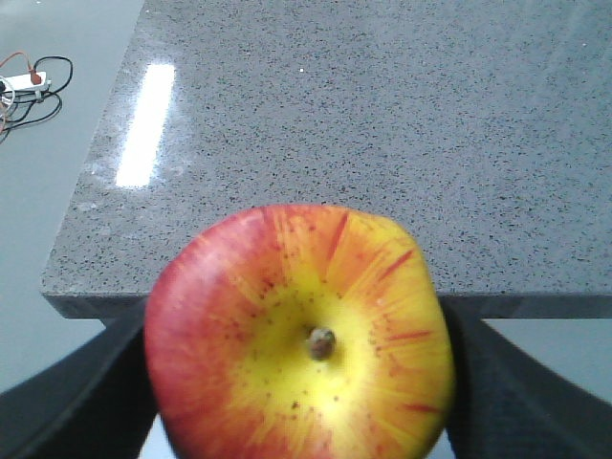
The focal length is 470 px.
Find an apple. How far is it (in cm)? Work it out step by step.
Location: (296, 337)
Edge pixels: (144, 331), (447, 331)
Size in the image = 447 - 144 = 303 px
Actual size ≈ 5.8 cm
Distance = focal length × actual size / size in the image = 470 × 5.8 / 303 = 9.0 cm
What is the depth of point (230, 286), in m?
0.09
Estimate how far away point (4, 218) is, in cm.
142.3
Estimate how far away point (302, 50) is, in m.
0.49
